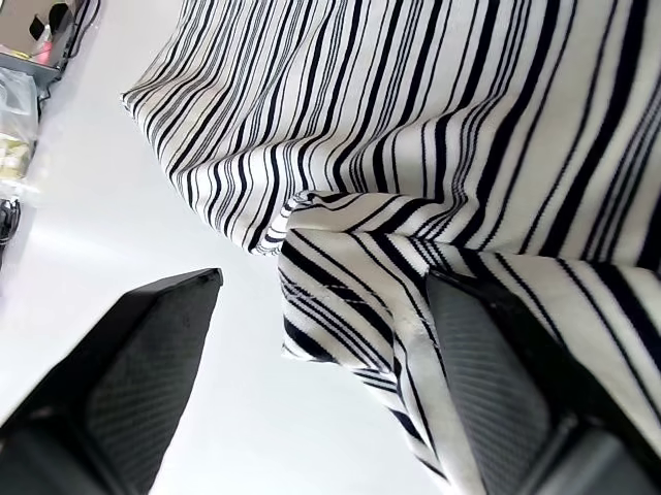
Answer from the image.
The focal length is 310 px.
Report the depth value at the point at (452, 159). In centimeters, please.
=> approx. 10.5 cm
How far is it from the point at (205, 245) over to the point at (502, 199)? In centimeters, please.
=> approx. 14.4 cm
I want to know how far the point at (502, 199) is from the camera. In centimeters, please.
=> approx. 9.6 cm
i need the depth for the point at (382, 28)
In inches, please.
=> approx. 5.3 in
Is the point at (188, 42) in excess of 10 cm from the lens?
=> yep
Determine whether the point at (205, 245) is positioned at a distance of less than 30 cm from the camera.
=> yep
